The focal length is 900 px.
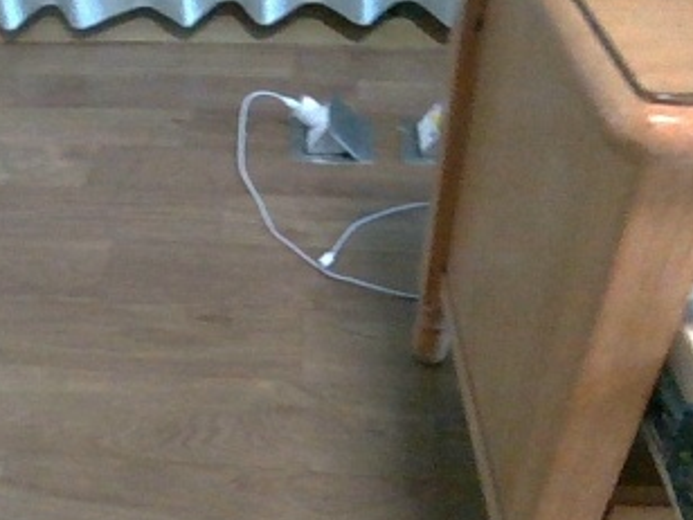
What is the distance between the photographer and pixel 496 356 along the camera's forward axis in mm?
658

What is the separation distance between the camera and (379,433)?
35.26 inches

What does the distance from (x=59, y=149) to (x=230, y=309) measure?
0.45 meters

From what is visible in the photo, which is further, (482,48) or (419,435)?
(419,435)

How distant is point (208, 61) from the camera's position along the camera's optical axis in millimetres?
1544

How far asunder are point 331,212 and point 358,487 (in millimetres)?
449

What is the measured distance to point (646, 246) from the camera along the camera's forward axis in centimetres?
39.7

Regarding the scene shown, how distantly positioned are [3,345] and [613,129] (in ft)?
2.58

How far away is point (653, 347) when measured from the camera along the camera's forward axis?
434 millimetres

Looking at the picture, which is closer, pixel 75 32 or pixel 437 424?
pixel 437 424

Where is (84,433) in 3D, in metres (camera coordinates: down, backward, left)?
(0.174, -0.870, 0.261)

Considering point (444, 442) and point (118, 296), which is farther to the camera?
point (118, 296)

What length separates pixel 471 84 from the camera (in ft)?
2.38

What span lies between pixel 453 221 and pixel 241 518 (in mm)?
330

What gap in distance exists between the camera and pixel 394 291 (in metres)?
1.07

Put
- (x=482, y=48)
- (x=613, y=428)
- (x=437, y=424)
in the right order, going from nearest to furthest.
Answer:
(x=613, y=428) < (x=482, y=48) < (x=437, y=424)

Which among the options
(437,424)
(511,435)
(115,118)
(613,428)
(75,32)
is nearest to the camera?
(613,428)

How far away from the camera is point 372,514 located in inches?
32.22

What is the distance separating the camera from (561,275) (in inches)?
18.91

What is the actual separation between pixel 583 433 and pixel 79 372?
0.62 metres

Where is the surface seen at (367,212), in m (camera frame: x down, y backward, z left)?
(-0.062, -1.199, -0.025)

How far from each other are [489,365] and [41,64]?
1.15m

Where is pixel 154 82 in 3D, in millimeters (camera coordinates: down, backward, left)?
(-298, -1477, 321)
